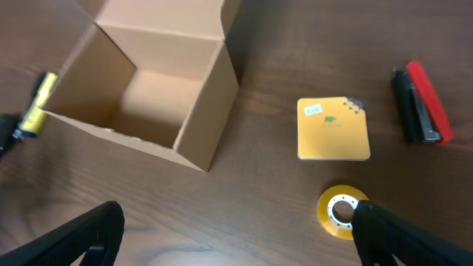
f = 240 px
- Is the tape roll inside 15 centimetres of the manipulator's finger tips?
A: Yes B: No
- B: No
